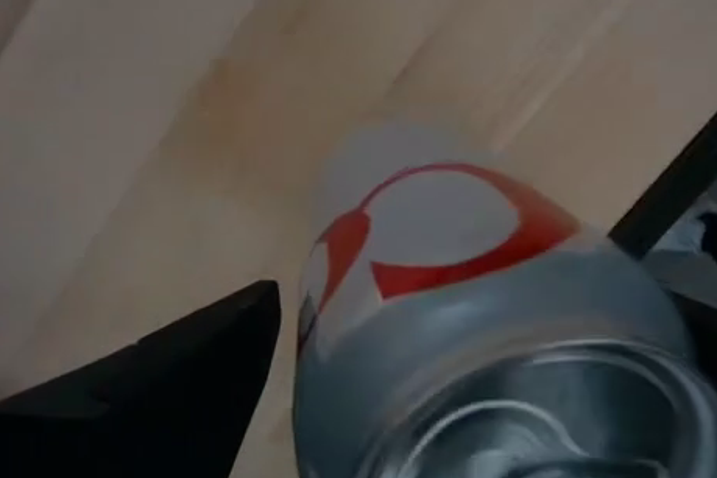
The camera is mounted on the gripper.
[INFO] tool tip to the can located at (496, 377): 5 cm
